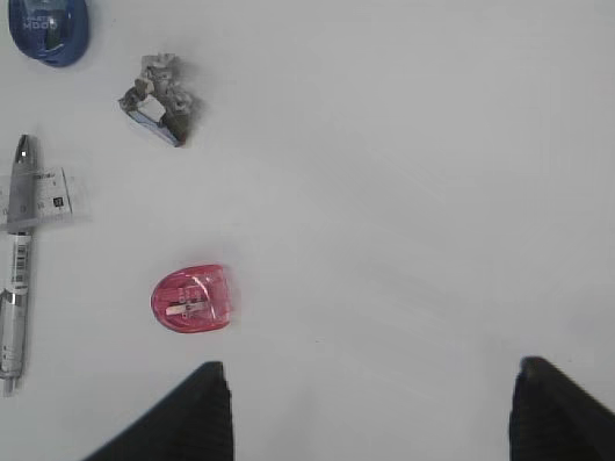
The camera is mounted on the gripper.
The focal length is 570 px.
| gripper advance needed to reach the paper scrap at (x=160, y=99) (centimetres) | 22 |
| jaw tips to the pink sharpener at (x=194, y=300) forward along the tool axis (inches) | 7 |
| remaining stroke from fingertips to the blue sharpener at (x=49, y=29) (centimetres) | 23 |
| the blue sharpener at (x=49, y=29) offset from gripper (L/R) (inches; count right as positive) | -6 |
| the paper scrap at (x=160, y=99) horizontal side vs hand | left |
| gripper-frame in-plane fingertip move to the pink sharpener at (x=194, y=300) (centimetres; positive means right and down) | -9, 8 |
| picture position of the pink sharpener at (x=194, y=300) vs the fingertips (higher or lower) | higher |
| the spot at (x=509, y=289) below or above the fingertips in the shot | above |
